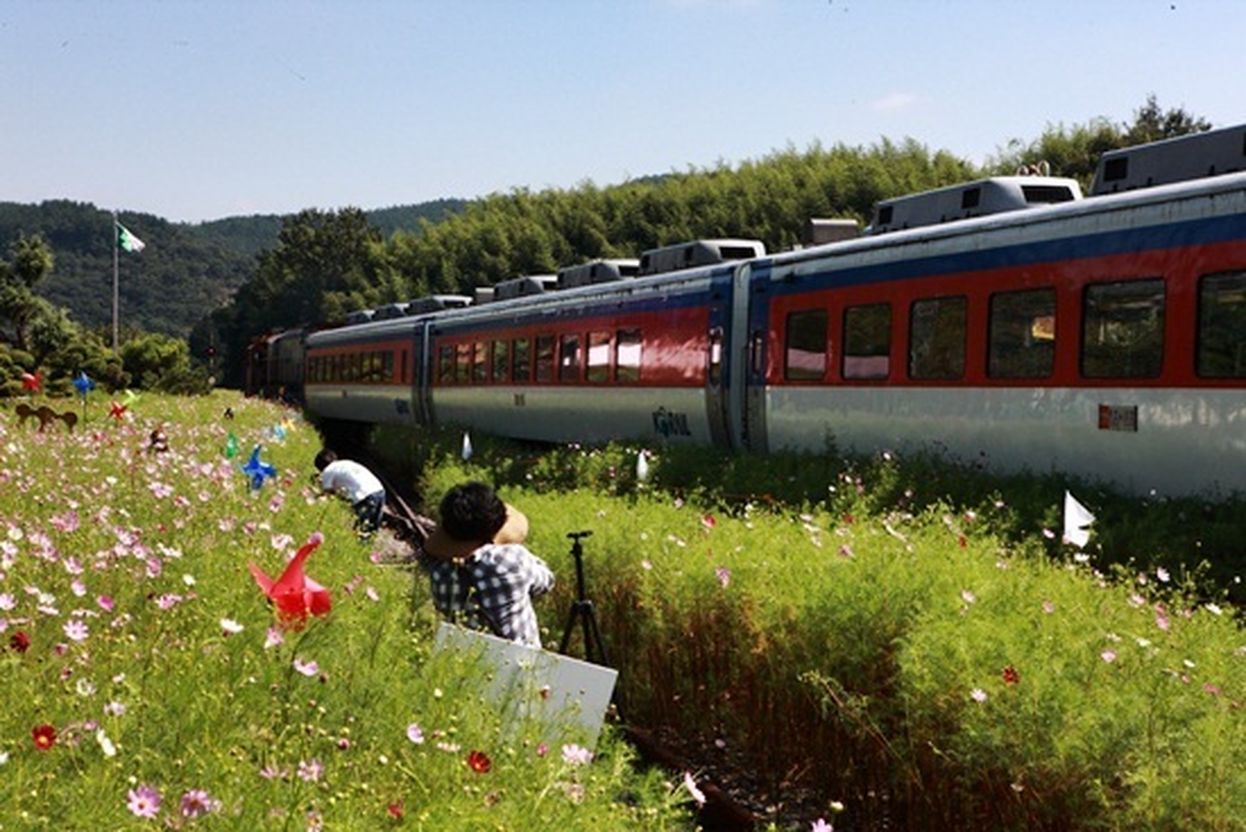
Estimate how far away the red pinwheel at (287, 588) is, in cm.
461.3
